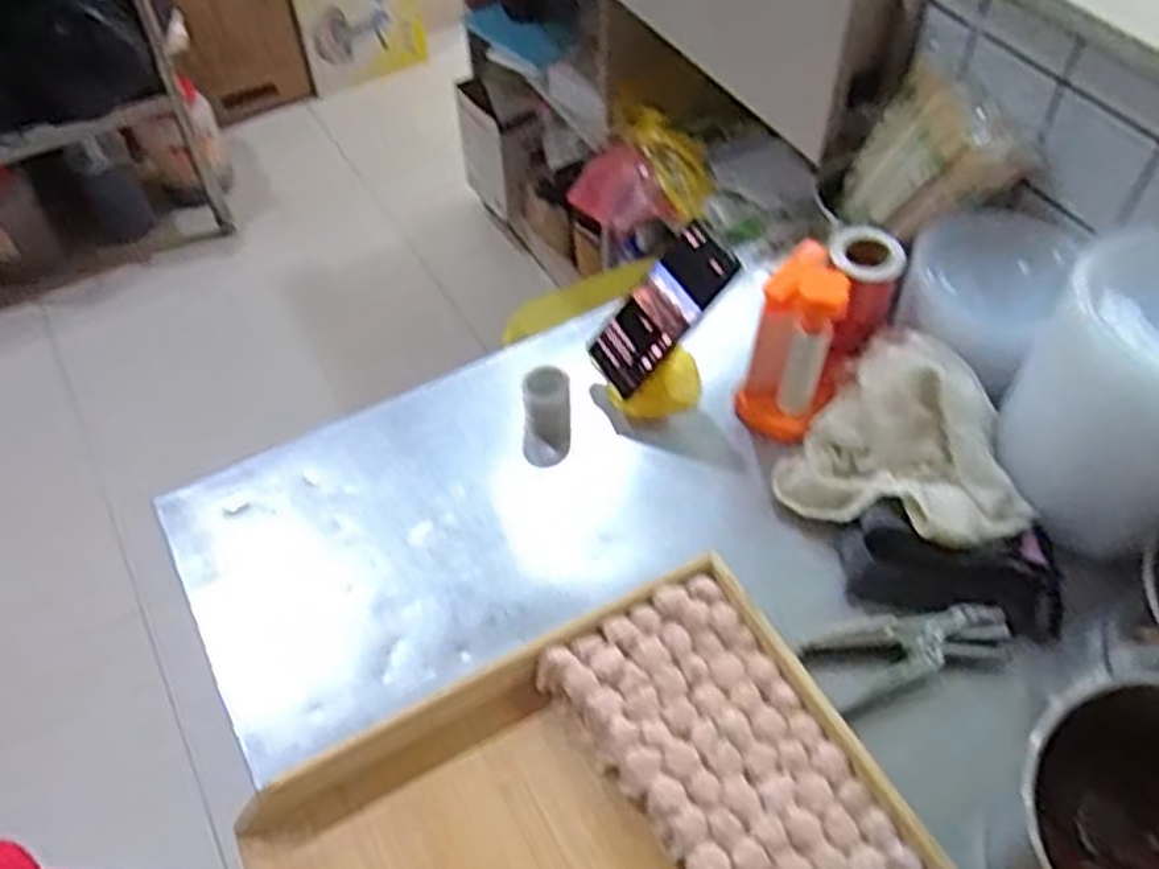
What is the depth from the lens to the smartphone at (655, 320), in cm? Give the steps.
Edges: (717, 241), (604, 379)
Real size across the line of sight: about 15.9 cm
Apparent size = sqrt((717 - 604)^2 + (379 - 241)^2) = 178 px
Focal length: about 940 px
Depth = focal length * real size / apparent size = 940 * 15.9 / 178 = 84.0 cm
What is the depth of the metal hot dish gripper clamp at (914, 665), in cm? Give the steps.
Edges: (839, 708), (1012, 639)
Real size across the line of sight: about 14.3 cm
Apparent size = sqrt((1012 - 839)^2 + (708 - 639)^2) = 186 px
Depth = focal length * real size / apparent size = 940 * 14.3 / 186 = 72.3 cm
